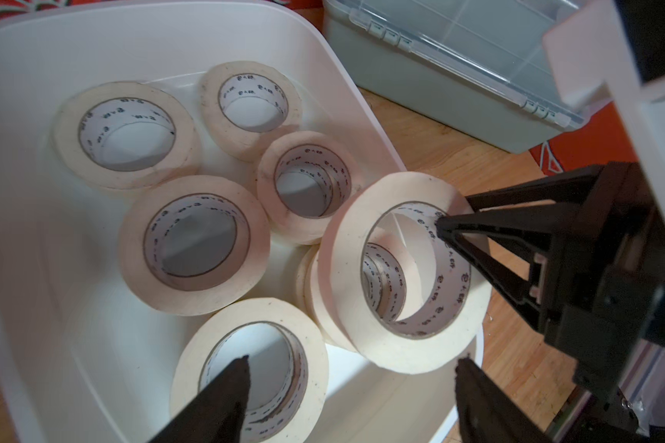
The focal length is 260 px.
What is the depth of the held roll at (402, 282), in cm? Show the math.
True size ≈ 11.7 cm
Edges: (377, 181), (424, 372)
Size in pixels = √((424 - 377)² + (372 - 181)²) = 197 px
Depth = focal length × true size / size in pixels = 260 × 11.7 / 197 = 15.4 cm
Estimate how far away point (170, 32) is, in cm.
27.1
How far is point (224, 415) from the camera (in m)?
0.08
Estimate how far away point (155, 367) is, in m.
0.24
